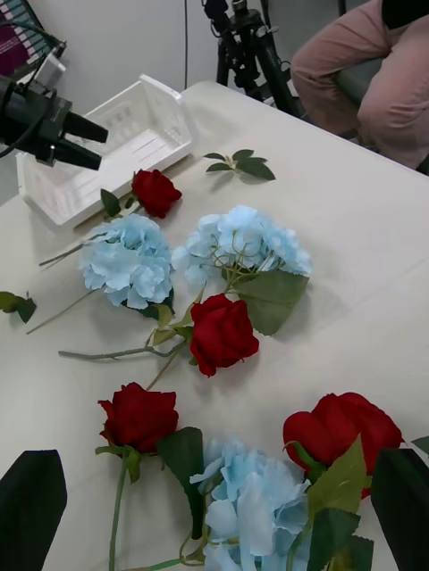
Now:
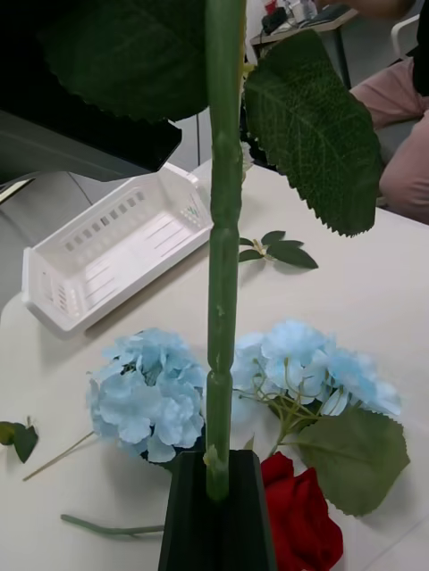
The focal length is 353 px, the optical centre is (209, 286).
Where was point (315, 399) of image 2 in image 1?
[254, 264]
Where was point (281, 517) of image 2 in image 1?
[217, 323]
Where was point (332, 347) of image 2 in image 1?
[267, 222]
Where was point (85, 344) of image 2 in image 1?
[74, 239]
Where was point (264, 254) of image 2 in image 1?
[233, 168]
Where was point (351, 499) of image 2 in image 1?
[269, 326]
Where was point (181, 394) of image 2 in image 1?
[155, 264]
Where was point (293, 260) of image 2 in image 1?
[256, 173]
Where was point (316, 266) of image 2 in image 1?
[274, 178]
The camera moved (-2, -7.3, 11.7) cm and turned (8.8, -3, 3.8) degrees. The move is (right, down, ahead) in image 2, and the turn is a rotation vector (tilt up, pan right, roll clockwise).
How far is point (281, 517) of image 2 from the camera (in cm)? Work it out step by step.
Same point in image 1: (217, 323)
Lens distortion: small
With the camera's turn undone = (217, 323) rotated by (-8.8, 3, -3.8) degrees = (240, 378)
Parallax in y = 378 − 517 = -139 px
Pixels from centre = 378 − 286 = 92 px
Depth = (focal length × move down − pixels from centre × move ahead) ÷ parallax = (353 × (-7.3) − 92 × 11.7) ÷ (-139) = (-2576.9 − 1076.4) ÷ (-139) = -3653.3 ÷ (-139) = 26.3 cm
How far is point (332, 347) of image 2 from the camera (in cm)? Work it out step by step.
Same point in image 1: (267, 222)
Lens distortion: small
With the camera's turn undone = (267, 222) rotated by (-8.8, 3, -3.8) degrees = (282, 272)
Parallax in y = 272 − 347 = -75 px
Pixels from centre = 272 − 286 = -14 px
Depth = (focal length × move down − pixels from centre × move ahead) ÷ parallax = (353 × (-7.3) − (-14) × 11.7) ÷ (-75) = (-2576.9 − (-163.8)) ÷ (-75) = -2413.1 ÷ (-75) = 32.2 cm
